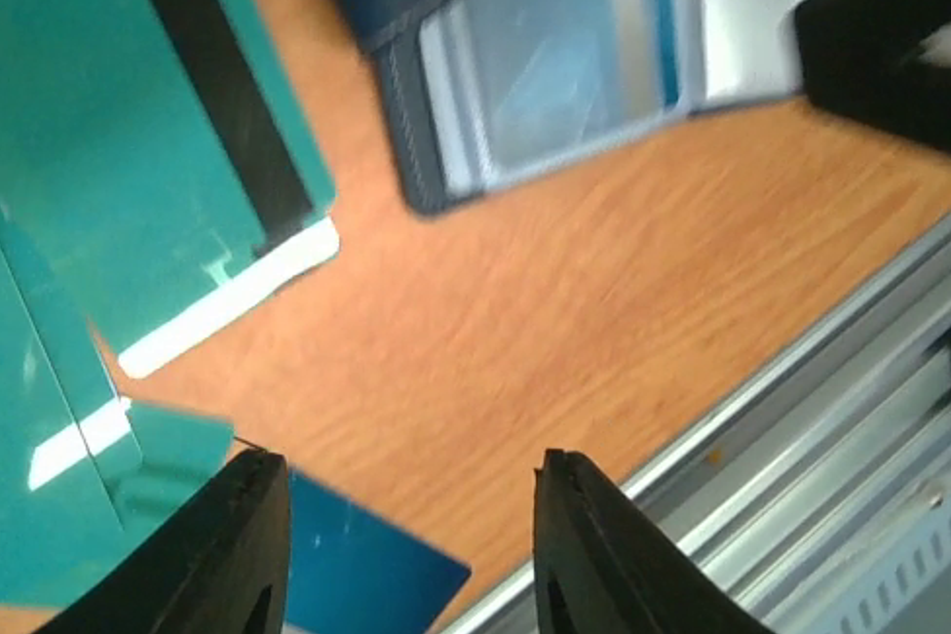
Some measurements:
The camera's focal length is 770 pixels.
If pixels are streamed from the bottom row upward, does the rail at pixel x=803, y=426 arrive after the teal credit cards at pixel x=84, y=92?
A) no B) yes
A)
Someone sees this photo reflected in a mirror. Which half, left or right, should they look at to find the rail at pixel x=803, y=426?
A) right B) left
B)
If you're looking at the rail at pixel x=803, y=426 in the image and want to look at the teal credit cards at pixel x=84, y=92 next, which way do you shift your gaze, left or right?
A) right B) left
B)
From the camera's view, which side of the gripper, right or left, is the same side the teal credit cards at pixel x=84, y=92 is on?
A) right B) left
B)
In a coordinate system for this image where y increases upward, would the teal credit cards at pixel x=84, y=92 get a lower y value than the rail at pixel x=803, y=426?
A) yes B) no
B)
